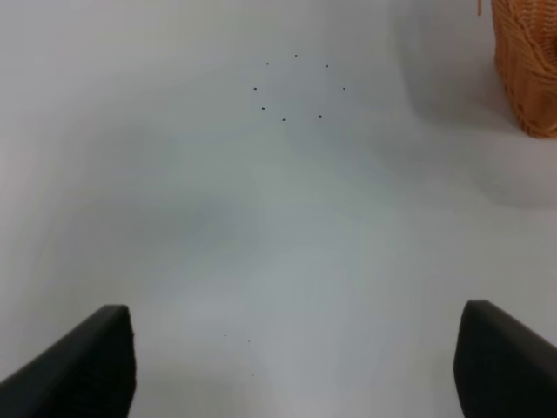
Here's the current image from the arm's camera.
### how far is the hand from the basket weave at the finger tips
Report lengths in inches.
about 15.0 inches

